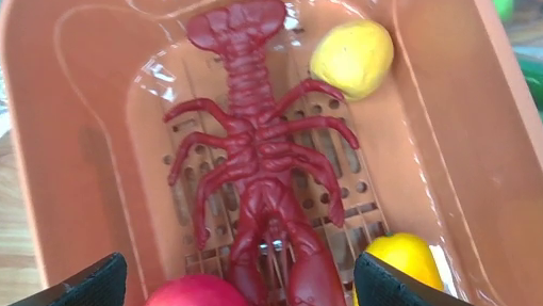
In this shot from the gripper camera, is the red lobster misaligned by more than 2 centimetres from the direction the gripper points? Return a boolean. true
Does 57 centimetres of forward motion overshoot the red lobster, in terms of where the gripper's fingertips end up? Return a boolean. true
